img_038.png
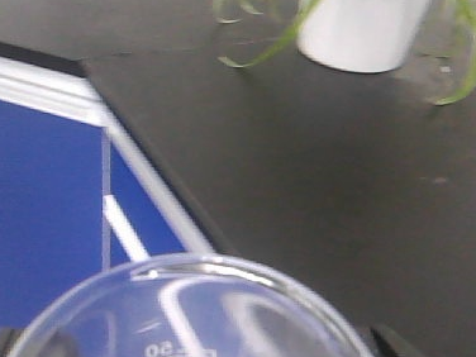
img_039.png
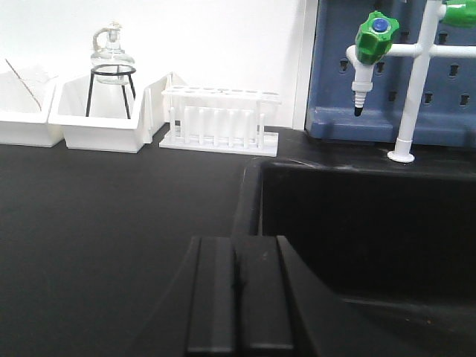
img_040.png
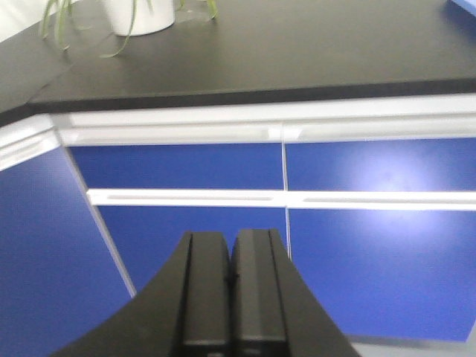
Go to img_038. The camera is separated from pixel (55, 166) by 90.0 cm.
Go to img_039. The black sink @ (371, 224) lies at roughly 66.4 cm from the camera.
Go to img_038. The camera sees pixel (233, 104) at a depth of 79.5 cm.
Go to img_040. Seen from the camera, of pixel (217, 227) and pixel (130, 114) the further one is pixel (217, 227).
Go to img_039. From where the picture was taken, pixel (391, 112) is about 75.3 cm away.
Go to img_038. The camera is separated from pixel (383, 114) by 82.1 cm.
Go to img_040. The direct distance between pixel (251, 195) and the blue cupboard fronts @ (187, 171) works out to 12.3 cm.
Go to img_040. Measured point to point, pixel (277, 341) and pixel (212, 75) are 53.6 cm apart.
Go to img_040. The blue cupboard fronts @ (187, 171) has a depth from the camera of 64.8 cm.
